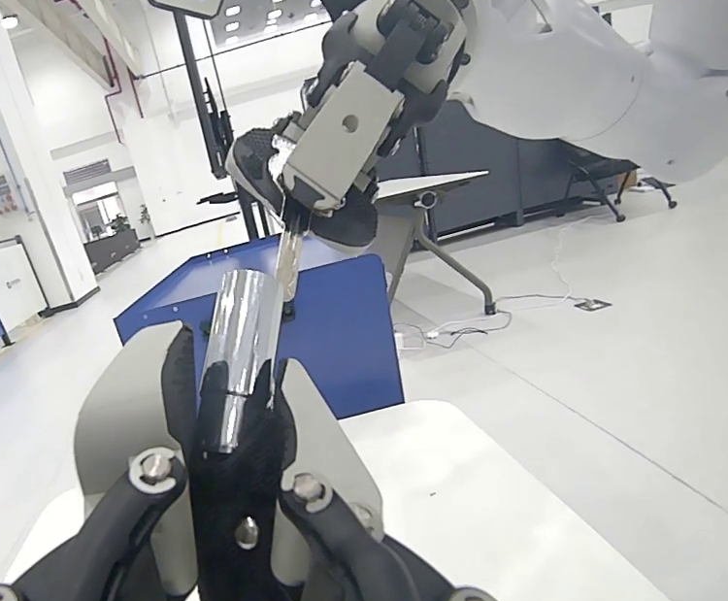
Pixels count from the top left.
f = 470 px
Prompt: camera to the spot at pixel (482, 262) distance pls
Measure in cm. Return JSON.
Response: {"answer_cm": 382}

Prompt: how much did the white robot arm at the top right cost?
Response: i can't tell its price from the photo.

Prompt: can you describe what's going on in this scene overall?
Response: a gripper in the foreground is holding something over a white surface, while another robot arm reaches in from above. behind them is a big, bright indoor space with a pale floor, some furniture and cables on the ground.

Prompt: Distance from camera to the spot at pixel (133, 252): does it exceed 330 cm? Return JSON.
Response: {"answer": true}

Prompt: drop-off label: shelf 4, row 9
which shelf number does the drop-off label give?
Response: the label says shelf 4.

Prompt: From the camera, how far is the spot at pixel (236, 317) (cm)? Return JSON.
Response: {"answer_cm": 12}

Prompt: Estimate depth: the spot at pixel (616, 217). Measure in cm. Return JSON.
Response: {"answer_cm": 421}

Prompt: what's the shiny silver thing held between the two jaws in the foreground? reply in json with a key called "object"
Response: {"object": "shiny metallic cylinder"}

